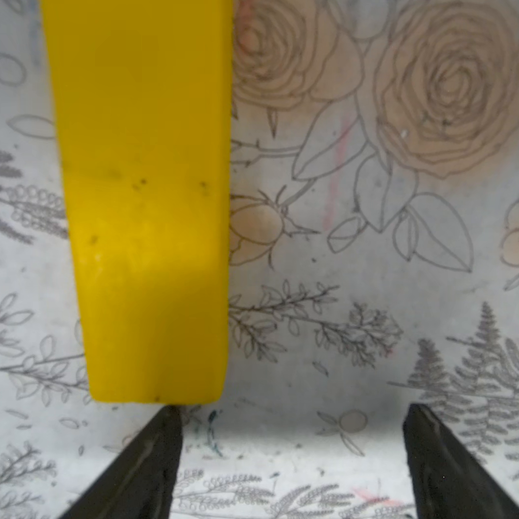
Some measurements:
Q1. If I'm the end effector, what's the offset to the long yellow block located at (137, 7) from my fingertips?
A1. 2.6 cm to the left; 9.5 cm up; 0.0 cm forward

